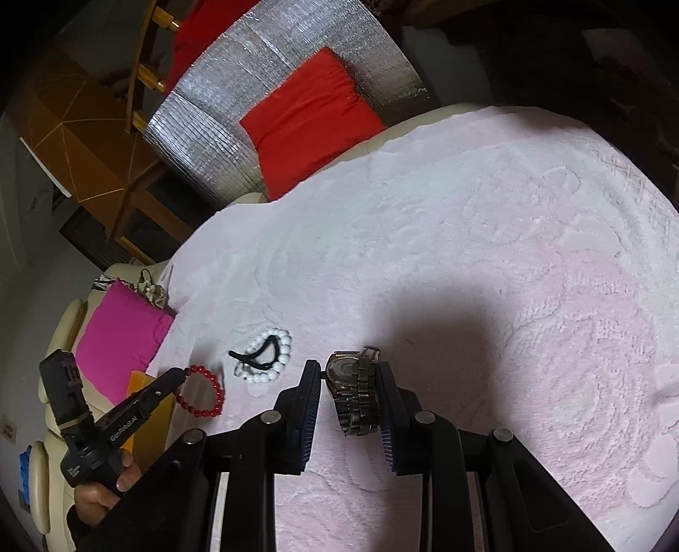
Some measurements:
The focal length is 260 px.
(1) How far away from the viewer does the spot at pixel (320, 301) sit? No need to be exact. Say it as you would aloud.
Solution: twenty-five centimetres
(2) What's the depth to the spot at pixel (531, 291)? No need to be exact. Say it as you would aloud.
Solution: fourteen centimetres
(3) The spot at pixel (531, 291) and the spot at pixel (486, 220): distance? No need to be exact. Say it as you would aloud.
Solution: eight centimetres
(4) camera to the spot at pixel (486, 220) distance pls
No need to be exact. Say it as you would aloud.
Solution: nineteen centimetres
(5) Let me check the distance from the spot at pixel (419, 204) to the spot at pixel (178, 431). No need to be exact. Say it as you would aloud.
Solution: forty-four centimetres
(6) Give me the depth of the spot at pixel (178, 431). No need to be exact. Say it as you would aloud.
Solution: thirty centimetres
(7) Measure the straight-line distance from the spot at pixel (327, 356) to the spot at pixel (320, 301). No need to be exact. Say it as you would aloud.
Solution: six centimetres
